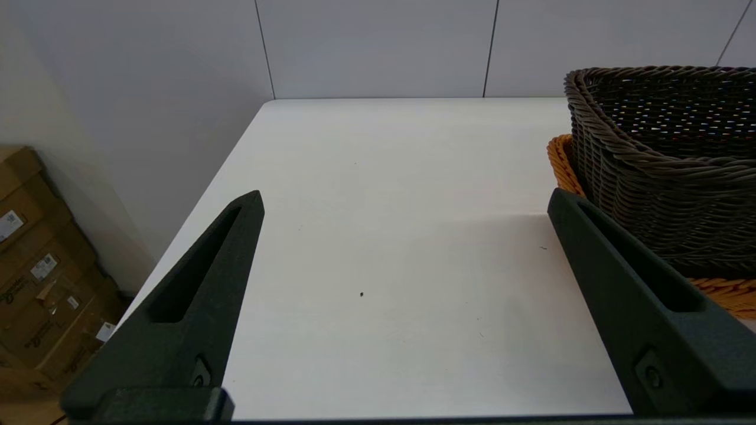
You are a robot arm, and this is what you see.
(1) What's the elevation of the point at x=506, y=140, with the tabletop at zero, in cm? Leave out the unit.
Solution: 0.0
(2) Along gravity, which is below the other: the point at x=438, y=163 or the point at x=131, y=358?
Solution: point at x=438, y=163
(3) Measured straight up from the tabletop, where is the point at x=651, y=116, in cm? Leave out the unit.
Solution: 12.1
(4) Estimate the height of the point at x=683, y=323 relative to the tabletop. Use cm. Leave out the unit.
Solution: 22.9
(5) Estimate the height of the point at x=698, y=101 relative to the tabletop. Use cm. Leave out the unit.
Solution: 13.7
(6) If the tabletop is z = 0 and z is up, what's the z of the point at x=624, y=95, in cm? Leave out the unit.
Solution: 14.0
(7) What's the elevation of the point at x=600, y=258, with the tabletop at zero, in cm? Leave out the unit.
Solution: 22.1
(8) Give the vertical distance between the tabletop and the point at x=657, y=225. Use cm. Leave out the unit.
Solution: 11.5
